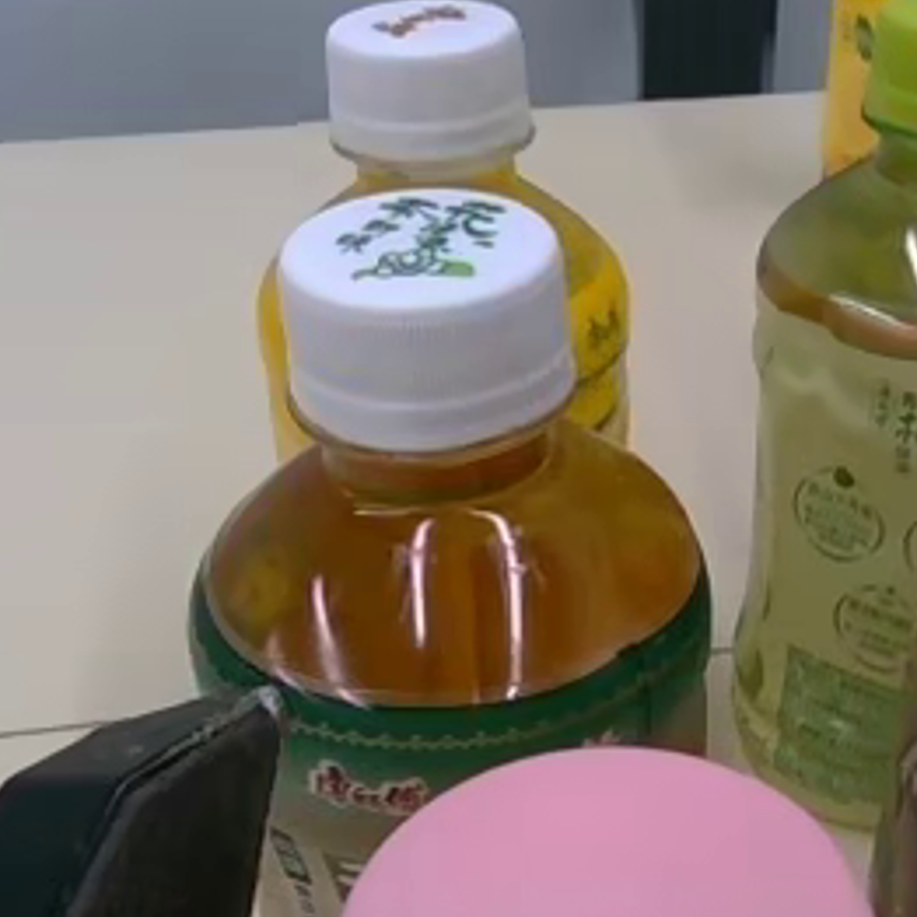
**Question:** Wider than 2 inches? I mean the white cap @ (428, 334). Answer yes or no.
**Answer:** no

